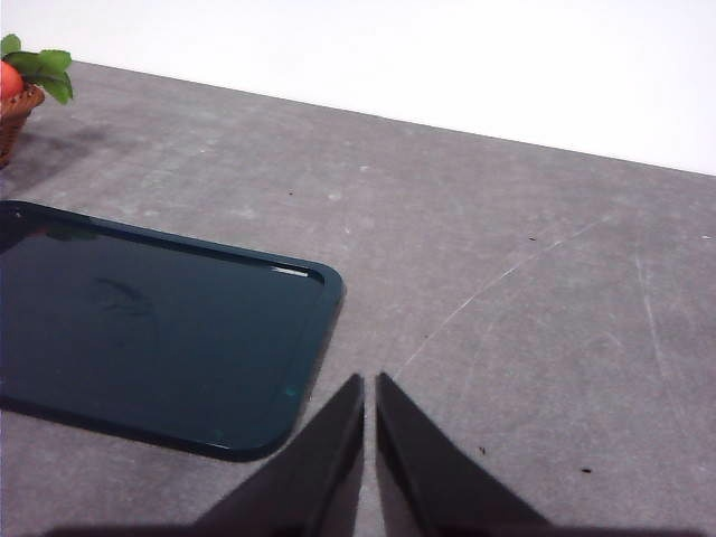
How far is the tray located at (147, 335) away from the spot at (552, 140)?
Roughly 57.7 centimeters
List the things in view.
Dark tray, small basket with red item and green leaves, grey surface, gripper fingers
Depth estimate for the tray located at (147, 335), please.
Roughly 28.7 centimeters
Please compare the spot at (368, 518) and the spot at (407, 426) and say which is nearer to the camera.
The spot at (407, 426)
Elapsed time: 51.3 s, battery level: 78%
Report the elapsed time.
The elapsed time is 51.3 s.
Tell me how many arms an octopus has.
An octopus has eight arms.
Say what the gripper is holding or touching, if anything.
The gripper isn't holding or touching anything.
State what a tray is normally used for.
Carrying or holding items
